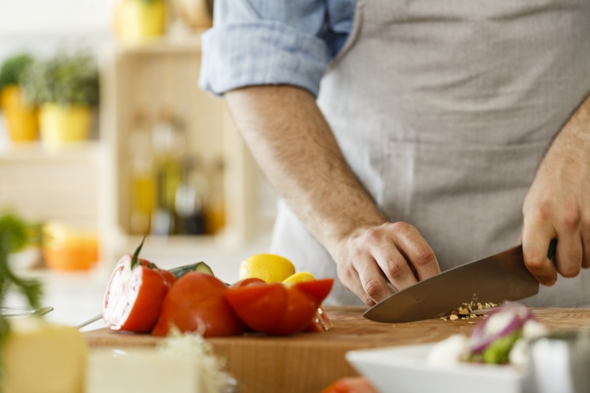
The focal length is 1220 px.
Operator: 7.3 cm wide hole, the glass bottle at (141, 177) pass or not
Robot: yes
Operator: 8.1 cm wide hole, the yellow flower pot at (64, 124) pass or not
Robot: no
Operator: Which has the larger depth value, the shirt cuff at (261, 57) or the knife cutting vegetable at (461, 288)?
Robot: the shirt cuff
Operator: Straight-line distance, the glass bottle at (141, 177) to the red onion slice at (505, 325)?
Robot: approx. 179.7 cm
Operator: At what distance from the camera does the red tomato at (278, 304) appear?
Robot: approx. 104.7 cm
